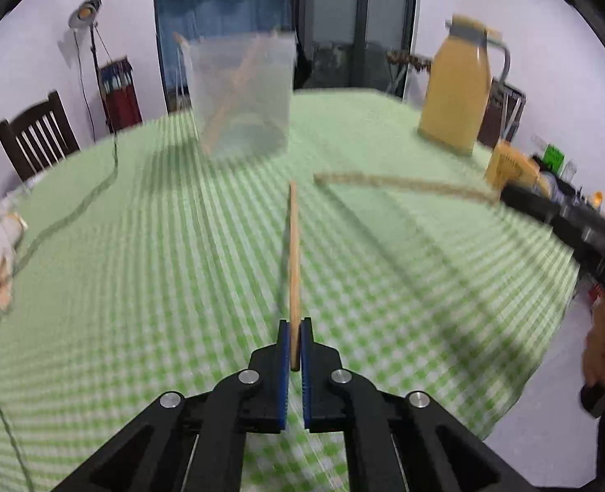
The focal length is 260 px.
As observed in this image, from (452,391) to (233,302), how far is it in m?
0.173

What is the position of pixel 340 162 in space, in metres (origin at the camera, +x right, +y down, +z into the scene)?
(0.052, -0.115, 0.335)

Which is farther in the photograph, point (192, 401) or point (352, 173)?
point (352, 173)

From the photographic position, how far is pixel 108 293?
0.175 metres

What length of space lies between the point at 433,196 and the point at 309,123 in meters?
0.270

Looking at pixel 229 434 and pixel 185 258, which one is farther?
pixel 185 258

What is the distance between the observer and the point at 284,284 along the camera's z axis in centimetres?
19.3

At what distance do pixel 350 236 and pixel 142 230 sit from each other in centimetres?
21.3

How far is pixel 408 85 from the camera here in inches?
87.51

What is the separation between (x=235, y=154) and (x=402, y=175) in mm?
235

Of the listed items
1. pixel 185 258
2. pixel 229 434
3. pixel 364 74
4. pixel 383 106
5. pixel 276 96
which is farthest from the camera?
pixel 364 74

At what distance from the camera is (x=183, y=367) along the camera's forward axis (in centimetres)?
14.2

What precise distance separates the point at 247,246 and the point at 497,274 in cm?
25.5

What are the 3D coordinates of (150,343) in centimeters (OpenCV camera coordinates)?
(-11.0, 6.9, 15.0)

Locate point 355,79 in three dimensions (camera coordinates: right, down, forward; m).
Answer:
(0.541, -1.662, 2.103)

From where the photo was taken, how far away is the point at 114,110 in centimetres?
108.7

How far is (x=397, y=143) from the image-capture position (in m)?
0.408

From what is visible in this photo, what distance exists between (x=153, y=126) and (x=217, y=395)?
625mm

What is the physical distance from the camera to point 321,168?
0.320 metres

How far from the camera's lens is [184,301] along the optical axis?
178mm

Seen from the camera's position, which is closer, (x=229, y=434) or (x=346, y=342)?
(x=229, y=434)

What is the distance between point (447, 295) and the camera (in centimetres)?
19.1

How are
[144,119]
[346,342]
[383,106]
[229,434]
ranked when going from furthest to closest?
[144,119]
[383,106]
[346,342]
[229,434]
